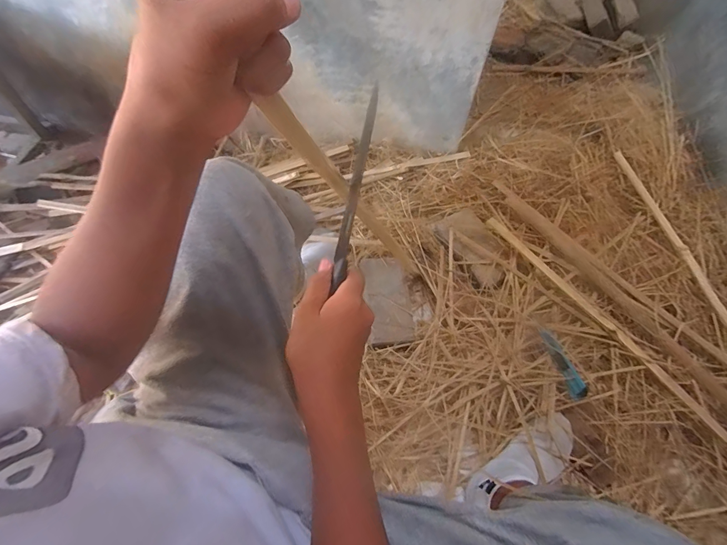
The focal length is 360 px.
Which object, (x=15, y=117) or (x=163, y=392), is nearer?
(x=163, y=392)

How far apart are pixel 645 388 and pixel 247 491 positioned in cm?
77.6

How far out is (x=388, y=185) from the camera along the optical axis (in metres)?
0.988

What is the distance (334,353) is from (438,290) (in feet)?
1.788

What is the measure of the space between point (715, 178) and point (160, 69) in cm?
126.2

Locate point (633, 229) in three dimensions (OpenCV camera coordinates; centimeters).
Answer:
(65.9, -10.5, 87.8)

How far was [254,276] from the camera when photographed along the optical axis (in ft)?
1.379

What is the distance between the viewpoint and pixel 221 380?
396 mm

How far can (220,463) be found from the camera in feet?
1.119

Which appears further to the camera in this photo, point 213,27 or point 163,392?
point 163,392

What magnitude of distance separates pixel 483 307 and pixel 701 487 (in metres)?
0.502

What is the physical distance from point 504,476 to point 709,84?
1.198 metres

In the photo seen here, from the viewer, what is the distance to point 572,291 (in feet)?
2.626

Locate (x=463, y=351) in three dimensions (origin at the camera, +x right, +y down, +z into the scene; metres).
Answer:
(0.210, 0.166, 0.753)

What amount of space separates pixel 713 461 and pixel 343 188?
33.85 inches

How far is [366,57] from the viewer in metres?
0.823

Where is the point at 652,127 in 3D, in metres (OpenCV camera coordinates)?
(0.756, -0.379, 0.940)

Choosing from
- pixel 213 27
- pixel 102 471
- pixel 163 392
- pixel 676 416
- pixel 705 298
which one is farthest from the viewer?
pixel 705 298

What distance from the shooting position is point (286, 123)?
0.957 feet

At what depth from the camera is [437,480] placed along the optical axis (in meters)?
0.679

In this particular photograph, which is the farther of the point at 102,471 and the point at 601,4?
the point at 601,4

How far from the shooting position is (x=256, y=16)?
0.183 metres

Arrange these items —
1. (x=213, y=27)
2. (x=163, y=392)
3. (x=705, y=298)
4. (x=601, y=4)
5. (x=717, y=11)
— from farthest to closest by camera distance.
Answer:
(x=601, y=4) → (x=717, y=11) → (x=705, y=298) → (x=163, y=392) → (x=213, y=27)
